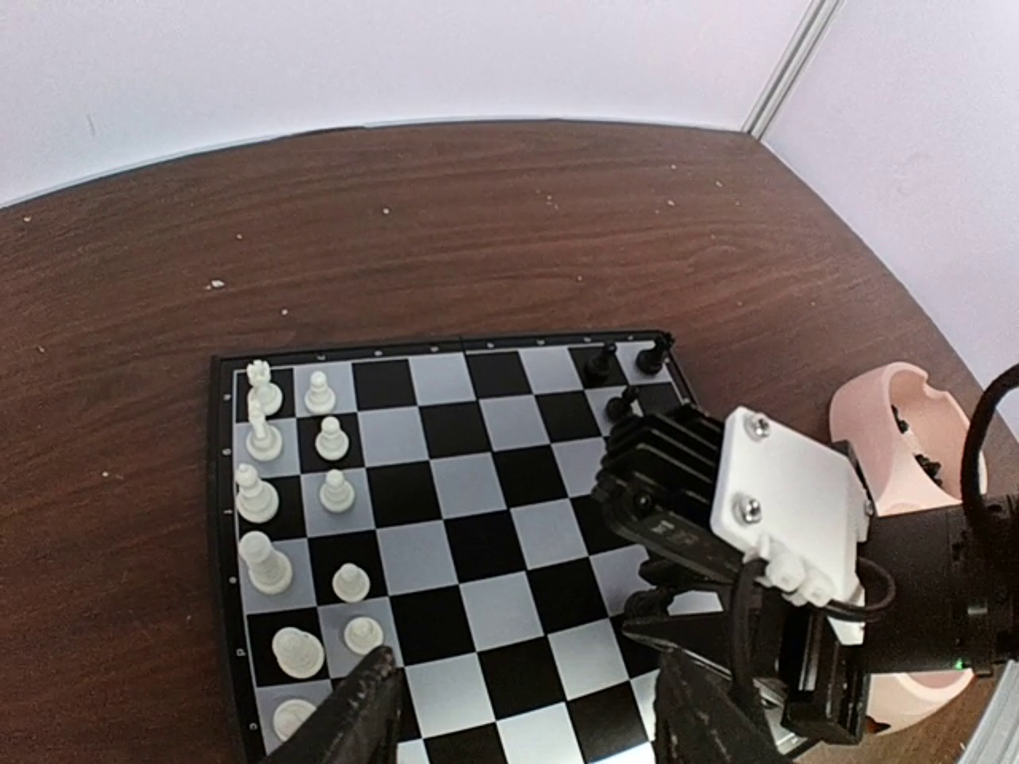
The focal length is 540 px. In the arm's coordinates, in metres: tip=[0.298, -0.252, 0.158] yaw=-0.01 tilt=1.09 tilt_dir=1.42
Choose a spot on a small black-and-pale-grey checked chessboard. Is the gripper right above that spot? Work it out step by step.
Small black-and-pale-grey checked chessboard: pixel (503, 580)
Where the gripper would land: (450, 711)
Gap right in the picture ≈ 0.021 m
Gap up in the picture ≈ 0.061 m
Picture right, in the arm's axes = (cos(yaw), sin(yaw)) = (cos(-0.01), sin(-0.01)) = (1.000, -0.010)
Picture up, in the arm's axes = (-sin(yaw), cos(yaw)) = (0.010, 1.000)
Move = gap right × picture right + gap up × picture up = 0.021 × (1.000, -0.010) + 0.061 × (0.010, 1.000) = (0.022, 0.061) m
Goal = tip + move = (0.298, -0.252) + (0.022, 0.061) = (0.320, -0.191) m
Distance to move = √(0.022² + 0.061²) = 0.065 m
Lined up (within 0.02 m)? 0.065 ≥ 0.02, so no
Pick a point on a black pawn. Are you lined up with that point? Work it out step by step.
Black pawn: pixel (648, 358)
Where the gripper would land: (450, 711)
Gap right in the picture ≈ 0.107 m
Gap up in the picture ≈ 0.203 m
Picture right, in the arm's axes = (cos(yaw), sin(yaw)) = (cos(-0.01), sin(-0.01)) = (1.000, -0.010)
Picture up, in the arm's axes = (-sin(yaw), cos(yaw)) = (0.010, 1.000)
Move = gap right × picture right + gap up × picture up = 0.107 × (1.000, -0.010) + 0.203 × (0.010, 1.000) = (0.109, 0.202) m
Goal = tip + move = (0.298, -0.252) + (0.109, 0.202) = (0.407, -0.050) m
Distance to move = √(0.109² + 0.202²) = 0.230 m
Lined up (within 0.02 m)? 0.230 ≥ 0.02, so no
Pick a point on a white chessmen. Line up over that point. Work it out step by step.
White chessmen: pixel (271, 572)
Where the gripper would land: (450, 711)
Gap right in the picture ≈ -0.078 m
Gap up in the picture ≈ 0.046 m
Picture right, in the arm's axes = (cos(yaw), sin(yaw)) = (cos(-0.01), sin(-0.01)) = (1.000, -0.010)
Picture up, in the arm's axes = (-sin(yaw), cos(yaw)) = (0.010, 1.000)
Move = gap right × picture right + gap up × picture up = -0.078 × (1.000, -0.010) + 0.046 × (0.010, 1.000) = (-0.078, 0.047) m
Goal = tip + move = (0.298, -0.252) + (-0.078, 0.047) = (0.220, -0.205) m
Distance to move = √((-0.078)² + 0.047²) = 0.091 m
Lined up already (within 0.02 m)? 0.091 ≥ 0.02, so no
